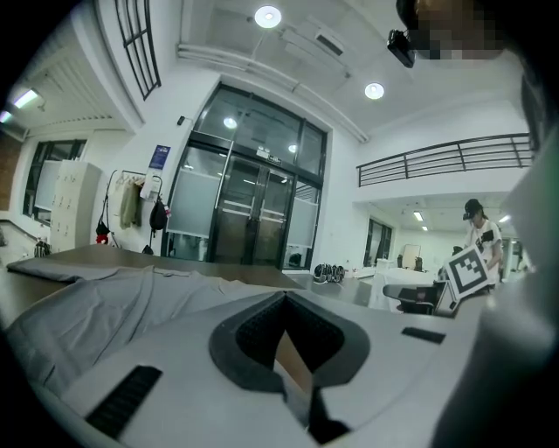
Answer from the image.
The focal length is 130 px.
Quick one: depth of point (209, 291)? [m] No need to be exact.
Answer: 0.4 metres
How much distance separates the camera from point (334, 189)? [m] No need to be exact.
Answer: 3.5 metres
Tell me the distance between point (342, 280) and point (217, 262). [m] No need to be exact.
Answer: 3.2 metres
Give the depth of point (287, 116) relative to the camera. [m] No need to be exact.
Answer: 3.2 metres
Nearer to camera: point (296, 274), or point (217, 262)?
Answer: point (217, 262)
